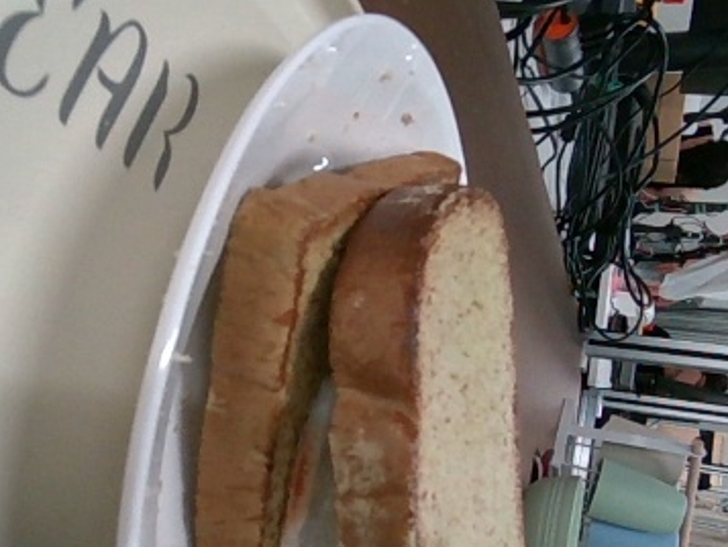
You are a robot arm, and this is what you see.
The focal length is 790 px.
Please tell me the depth of the spot at 180,176 as seen from the camera. Measure in centimeters. Answer in a sentence. -> The depth is 18.4 cm.
I'd like the distance from the camera to the spot at 27,143. Measure in centimeters. Answer in a sentence. -> I'd estimate 13.8 cm.
distance from camera to the spot at 461,29 (centimeters)? Answer in a sentence. -> Its depth is about 42.9 cm.
